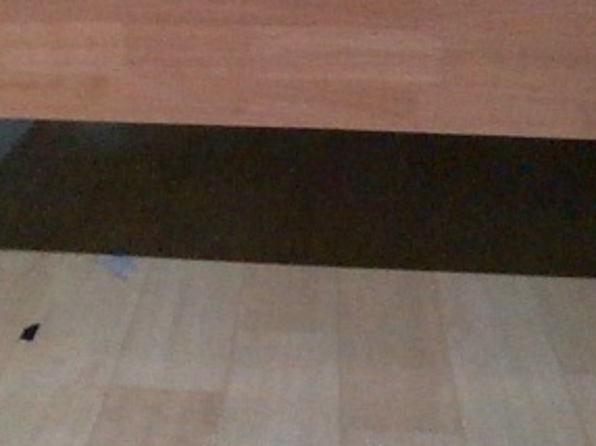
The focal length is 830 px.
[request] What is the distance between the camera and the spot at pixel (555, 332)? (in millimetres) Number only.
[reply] 1029
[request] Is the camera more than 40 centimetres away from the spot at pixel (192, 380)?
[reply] Yes.
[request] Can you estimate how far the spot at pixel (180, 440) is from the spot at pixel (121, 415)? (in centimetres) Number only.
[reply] 7.2
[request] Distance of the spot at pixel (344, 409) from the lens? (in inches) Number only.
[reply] 35.5
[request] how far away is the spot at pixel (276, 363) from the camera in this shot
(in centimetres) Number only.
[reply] 96.4
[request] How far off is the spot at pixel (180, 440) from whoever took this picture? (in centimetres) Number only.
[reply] 85.6
